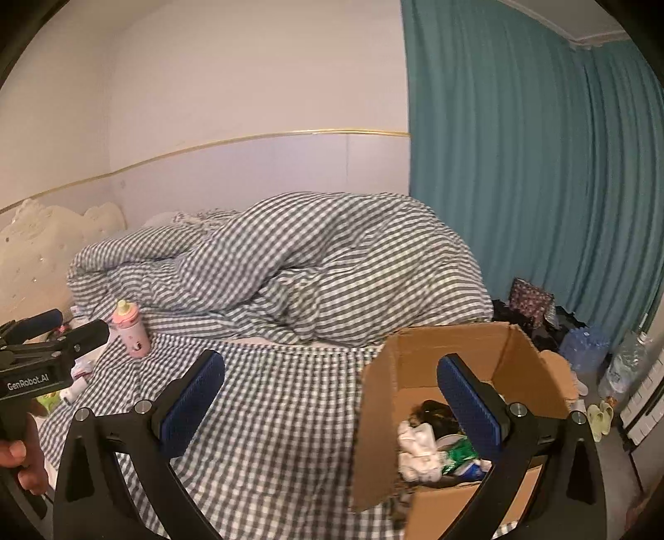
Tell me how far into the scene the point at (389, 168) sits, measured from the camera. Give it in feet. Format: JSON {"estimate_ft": 4.1}
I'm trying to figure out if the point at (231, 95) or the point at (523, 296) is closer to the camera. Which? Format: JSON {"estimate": "point at (231, 95)"}
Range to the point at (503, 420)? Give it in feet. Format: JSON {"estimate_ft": 0.2}
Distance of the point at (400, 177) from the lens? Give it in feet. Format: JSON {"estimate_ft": 4.2}
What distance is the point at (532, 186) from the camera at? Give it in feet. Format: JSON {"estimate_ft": 4.1}
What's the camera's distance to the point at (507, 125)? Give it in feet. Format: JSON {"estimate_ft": 3.6}
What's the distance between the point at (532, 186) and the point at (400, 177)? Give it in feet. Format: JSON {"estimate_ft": 3.3}
